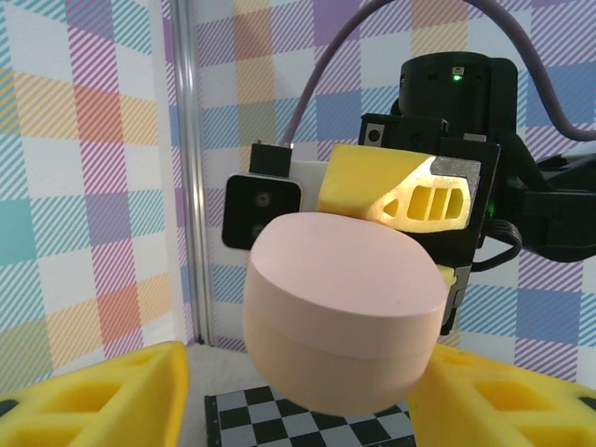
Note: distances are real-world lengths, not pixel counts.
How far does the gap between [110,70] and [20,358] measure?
1.581 feet

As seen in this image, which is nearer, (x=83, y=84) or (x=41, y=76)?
(x=41, y=76)

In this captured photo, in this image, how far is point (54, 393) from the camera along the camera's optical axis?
0.063 m

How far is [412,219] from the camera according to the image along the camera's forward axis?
0.112m

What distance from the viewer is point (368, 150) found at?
117 mm

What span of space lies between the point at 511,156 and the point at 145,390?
0.236m

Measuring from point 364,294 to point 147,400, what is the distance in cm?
4.5

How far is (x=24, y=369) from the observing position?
51.6 centimetres

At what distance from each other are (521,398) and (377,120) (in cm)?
14.0

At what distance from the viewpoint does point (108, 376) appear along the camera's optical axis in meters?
0.068

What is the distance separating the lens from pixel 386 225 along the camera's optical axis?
106 mm

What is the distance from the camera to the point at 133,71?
686mm

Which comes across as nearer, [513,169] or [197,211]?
[513,169]

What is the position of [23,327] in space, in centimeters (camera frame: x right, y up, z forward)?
(-38.3, -14.6, 51.5)

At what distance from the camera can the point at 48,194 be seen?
545mm

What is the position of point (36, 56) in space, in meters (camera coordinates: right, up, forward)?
(-0.371, 0.244, 0.525)

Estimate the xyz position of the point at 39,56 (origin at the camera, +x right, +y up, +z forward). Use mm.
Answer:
(-370, 246, 529)

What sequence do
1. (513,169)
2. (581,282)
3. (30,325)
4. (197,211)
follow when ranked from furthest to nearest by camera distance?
(197,211) → (581,282) → (30,325) → (513,169)

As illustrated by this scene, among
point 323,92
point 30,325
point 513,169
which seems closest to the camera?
point 513,169

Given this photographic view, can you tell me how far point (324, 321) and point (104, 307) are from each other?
68.0 centimetres

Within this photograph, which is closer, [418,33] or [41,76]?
[41,76]

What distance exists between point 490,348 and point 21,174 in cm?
79.4

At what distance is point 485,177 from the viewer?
0.149 m
